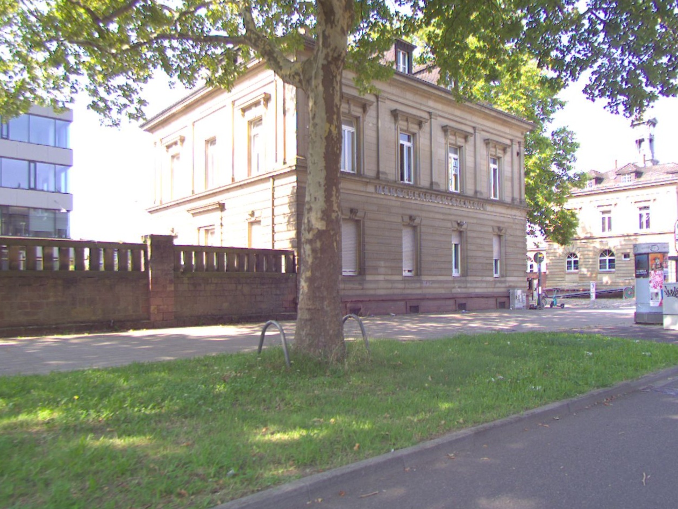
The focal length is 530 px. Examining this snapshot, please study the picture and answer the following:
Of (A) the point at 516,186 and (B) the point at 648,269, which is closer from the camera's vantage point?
(B) the point at 648,269

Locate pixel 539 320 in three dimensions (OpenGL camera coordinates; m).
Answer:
(7.19, -2.29, -19.39)

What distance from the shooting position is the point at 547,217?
35.6m

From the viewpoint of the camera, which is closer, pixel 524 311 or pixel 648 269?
pixel 648 269

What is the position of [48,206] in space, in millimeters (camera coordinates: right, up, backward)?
(-24463, 3902, -44266)

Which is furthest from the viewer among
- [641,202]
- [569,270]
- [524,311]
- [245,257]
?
[569,270]

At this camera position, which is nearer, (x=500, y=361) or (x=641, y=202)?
(x=500, y=361)

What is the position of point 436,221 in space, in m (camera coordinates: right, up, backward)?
(4.30, 1.37, -23.92)

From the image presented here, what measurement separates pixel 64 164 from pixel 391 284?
1415 inches

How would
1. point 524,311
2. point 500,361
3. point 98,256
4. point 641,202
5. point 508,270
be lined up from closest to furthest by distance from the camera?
point 500,361, point 98,256, point 524,311, point 508,270, point 641,202

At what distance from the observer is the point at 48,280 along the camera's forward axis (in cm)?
1331

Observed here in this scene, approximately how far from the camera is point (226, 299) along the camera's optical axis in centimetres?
1670

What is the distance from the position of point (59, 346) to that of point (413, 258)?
15486 mm

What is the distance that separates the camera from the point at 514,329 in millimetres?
15782

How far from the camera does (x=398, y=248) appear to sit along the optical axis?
72.7 ft

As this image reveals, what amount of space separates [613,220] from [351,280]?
4446cm

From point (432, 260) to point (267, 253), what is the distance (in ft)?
28.1

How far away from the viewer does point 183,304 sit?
51.5 ft

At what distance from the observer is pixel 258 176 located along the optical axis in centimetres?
2022

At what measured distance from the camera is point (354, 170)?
2097cm

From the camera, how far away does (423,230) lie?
23.3m

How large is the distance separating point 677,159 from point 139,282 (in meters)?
54.3

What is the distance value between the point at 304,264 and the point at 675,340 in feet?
33.2
